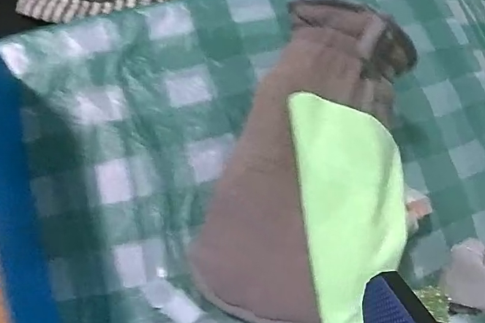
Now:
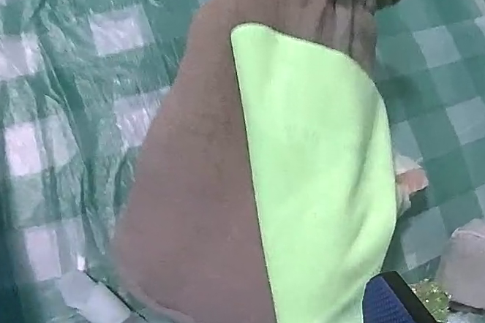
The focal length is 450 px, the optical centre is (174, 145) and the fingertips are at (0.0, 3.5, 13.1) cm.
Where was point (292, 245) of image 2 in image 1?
[330, 255]
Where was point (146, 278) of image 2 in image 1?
[217, 283]
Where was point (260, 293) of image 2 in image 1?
[307, 291]
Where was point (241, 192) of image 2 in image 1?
[294, 215]
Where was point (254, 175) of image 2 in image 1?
[304, 203]
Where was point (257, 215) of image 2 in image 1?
[305, 233]
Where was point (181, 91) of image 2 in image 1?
[249, 140]
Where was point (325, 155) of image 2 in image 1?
[355, 188]
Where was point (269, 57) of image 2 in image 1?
[316, 117]
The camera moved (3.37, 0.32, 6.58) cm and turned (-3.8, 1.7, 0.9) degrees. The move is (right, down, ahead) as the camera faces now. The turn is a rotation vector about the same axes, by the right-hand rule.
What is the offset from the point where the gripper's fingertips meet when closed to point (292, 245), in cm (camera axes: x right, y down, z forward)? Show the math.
In image 1: (330, 255)
Lens distortion: too large to triangulate
Depth by eye ≈ 17.6 cm
Right of the camera ≈ 4.8 cm
Down from the camera ≈ 4.1 cm
Offset = (right, down, depth) − fingertips = (4.8, 4.1, 17.6) − (0.0, 3.5, 13.1) = (4.8, 0.6, 4.5) cm
Is that point where the fingertips would close? no
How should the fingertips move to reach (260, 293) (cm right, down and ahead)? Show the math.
In image 1: (307, 291)
Lens distortion: too large to triangulate
Depth by eye ≈ 18.4 cm
Right of the camera ≈ 3.7 cm
Down from the camera ≈ 6.4 cm
Offset = (right, down, depth) − fingertips = (3.7, 6.4, 18.4) − (0.0, 3.5, 13.1) = (3.7, 2.9, 5.3) cm
Is that point where the fingertips would close? no
